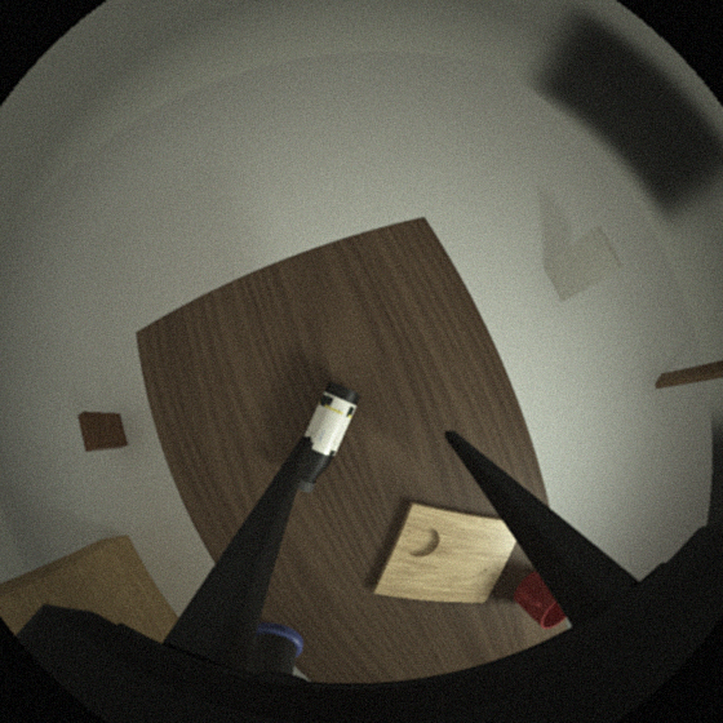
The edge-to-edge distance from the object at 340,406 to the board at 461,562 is 12.7 centimetres.
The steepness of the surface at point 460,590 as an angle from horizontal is 0°.
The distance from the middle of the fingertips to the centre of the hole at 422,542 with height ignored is 20.6 centimetres.
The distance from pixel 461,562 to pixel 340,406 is 30.9 centimetres.
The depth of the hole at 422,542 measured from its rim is 0.8 centimetres.
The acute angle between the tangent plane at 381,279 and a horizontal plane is 0°.
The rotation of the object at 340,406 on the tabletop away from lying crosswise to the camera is 66°.
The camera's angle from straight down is 11°.
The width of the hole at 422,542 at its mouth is 5.2 centimetres.
